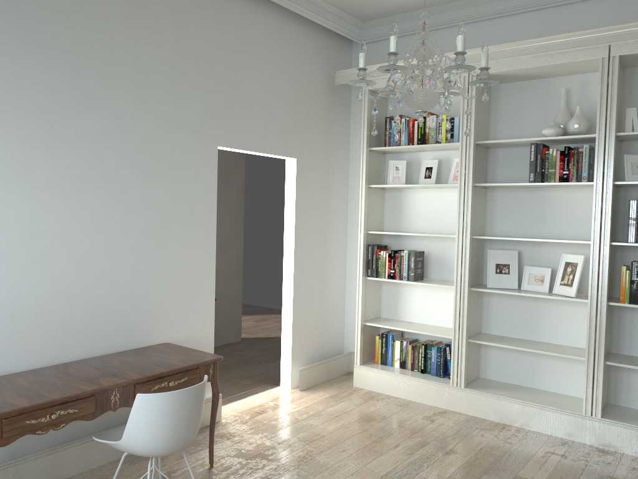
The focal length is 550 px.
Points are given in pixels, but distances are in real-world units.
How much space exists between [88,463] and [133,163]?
71.2 inches

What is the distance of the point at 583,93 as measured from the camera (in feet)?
13.5

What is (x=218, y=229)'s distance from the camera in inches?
246

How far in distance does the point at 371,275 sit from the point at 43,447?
285cm

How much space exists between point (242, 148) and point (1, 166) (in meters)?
1.75

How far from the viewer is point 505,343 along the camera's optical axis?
14.0ft

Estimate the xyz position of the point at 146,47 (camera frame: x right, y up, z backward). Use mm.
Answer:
(-1095, 1217, -3499)

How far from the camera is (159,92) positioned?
11.8 ft

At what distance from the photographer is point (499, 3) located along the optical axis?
446 cm

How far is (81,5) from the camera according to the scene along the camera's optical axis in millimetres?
3150

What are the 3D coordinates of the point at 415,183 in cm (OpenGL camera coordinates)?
(87, 51, -497)

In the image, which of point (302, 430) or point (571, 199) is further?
point (571, 199)

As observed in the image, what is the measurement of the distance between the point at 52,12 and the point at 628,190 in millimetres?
3898

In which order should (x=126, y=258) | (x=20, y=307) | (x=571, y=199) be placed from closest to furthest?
(x=20, y=307) < (x=126, y=258) < (x=571, y=199)

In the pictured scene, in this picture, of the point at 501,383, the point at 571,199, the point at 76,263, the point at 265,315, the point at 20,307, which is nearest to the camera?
the point at 20,307

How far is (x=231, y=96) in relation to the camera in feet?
13.5

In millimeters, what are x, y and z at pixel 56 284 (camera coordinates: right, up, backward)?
(-1477, -250, -3107)

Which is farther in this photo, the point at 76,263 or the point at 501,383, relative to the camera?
the point at 501,383

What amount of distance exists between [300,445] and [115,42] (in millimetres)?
2791

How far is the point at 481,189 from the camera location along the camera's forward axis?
14.7 ft

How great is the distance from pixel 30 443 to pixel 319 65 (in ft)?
12.0

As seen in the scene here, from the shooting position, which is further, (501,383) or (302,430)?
(501,383)

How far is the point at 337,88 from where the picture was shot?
204 inches
